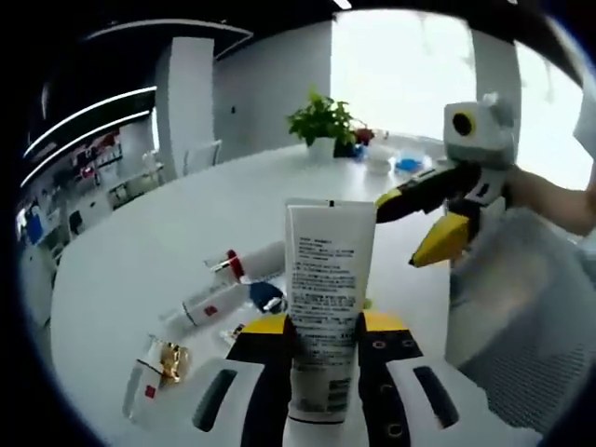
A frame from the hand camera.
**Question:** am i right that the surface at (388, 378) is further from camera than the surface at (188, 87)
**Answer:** No

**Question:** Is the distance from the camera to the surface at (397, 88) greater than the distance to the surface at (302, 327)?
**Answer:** Yes

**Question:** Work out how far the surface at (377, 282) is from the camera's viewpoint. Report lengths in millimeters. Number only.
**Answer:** 272

